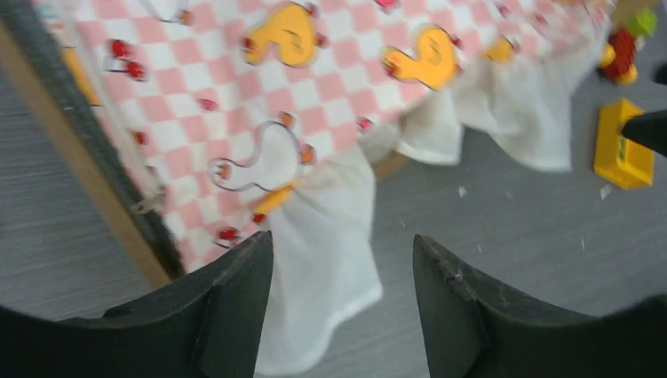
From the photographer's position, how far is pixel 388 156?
0.272 meters

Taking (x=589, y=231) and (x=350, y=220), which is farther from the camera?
(x=589, y=231)

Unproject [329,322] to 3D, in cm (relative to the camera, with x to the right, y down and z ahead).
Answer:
(-0.2, 7.6, 21.8)

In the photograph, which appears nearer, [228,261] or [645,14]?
[228,261]

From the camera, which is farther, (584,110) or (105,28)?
(584,110)

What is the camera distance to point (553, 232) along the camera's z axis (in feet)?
1.433

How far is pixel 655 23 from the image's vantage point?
59.5 cm

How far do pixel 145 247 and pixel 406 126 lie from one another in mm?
176

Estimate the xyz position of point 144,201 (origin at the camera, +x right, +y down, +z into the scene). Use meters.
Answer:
(-0.104, 0.007, 0.215)

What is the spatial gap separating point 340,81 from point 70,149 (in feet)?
0.486

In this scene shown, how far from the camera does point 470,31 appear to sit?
0.238 m

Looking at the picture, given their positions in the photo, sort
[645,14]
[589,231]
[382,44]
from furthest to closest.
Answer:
[645,14]
[589,231]
[382,44]

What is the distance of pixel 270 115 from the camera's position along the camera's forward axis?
0.745 ft

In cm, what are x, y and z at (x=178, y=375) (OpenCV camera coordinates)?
(-2.7, 3.2, 6.6)

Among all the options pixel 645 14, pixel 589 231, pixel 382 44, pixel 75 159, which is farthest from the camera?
pixel 645 14

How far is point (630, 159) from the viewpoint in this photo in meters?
0.470

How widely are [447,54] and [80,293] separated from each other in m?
0.298

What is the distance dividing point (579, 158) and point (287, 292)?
0.440 metres

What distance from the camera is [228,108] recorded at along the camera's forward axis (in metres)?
0.233

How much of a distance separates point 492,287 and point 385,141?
0.617ft

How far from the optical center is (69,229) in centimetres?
28.1

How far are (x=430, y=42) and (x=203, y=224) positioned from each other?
0.561 feet

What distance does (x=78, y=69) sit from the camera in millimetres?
217
